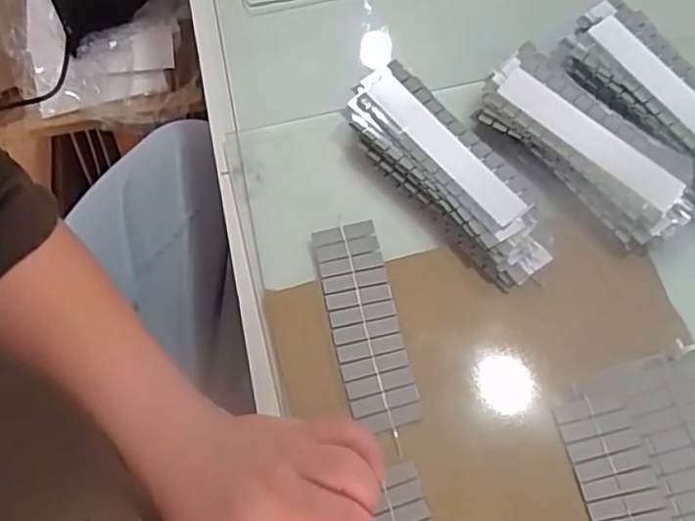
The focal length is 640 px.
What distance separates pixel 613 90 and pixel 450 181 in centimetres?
12.7

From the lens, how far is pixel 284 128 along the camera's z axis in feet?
1.419

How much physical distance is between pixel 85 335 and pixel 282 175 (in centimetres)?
16.0

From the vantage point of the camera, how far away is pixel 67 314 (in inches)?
13.41

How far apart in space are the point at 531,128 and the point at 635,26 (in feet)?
0.351

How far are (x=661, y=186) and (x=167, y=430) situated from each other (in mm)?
313

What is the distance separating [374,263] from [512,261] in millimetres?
83

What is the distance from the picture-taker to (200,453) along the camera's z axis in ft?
1.064

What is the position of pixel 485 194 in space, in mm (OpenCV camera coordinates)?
(84, -40, 391)

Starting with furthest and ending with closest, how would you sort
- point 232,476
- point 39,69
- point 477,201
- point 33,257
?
point 39,69 > point 477,201 > point 33,257 > point 232,476

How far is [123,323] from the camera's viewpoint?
1.193 feet

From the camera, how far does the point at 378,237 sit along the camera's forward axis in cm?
40.5

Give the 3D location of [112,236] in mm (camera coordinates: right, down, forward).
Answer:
(-196, -20, 535)

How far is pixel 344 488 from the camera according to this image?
309 millimetres

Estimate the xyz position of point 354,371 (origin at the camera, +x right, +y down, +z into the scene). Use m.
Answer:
(0.004, 0.065, 0.374)

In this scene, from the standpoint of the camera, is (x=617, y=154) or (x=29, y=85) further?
(x=29, y=85)

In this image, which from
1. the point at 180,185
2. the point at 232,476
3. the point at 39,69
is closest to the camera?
the point at 232,476

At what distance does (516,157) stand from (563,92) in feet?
0.160

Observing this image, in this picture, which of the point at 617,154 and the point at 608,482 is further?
the point at 617,154

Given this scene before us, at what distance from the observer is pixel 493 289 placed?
39.6cm

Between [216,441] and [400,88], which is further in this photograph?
[400,88]

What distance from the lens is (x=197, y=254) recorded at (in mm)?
538

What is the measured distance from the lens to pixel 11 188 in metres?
0.355
